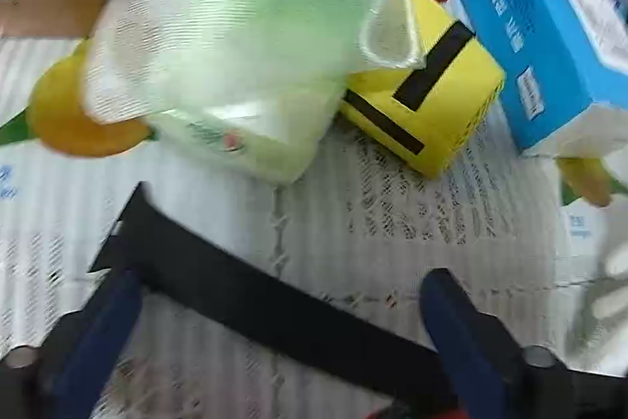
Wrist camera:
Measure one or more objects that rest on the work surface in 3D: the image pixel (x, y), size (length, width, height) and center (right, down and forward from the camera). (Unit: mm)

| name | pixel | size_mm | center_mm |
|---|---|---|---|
| light green package | [275, 139] | [56, 24, 30] | [-21, -19, 123] |

